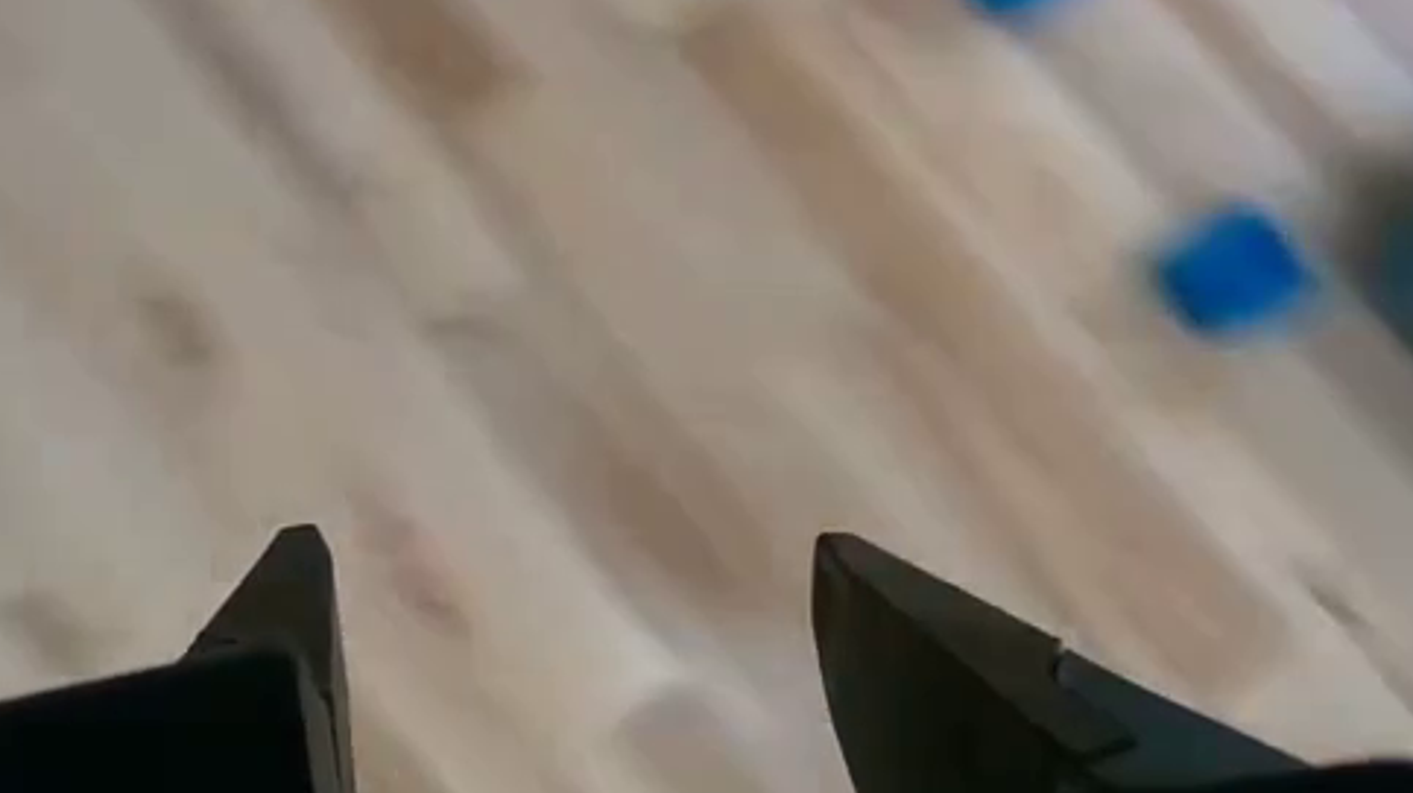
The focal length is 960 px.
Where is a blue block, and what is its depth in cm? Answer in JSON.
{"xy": [1233, 273], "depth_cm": 29.2}
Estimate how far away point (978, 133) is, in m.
0.319
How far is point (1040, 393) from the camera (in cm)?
31.3
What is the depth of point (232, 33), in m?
0.344
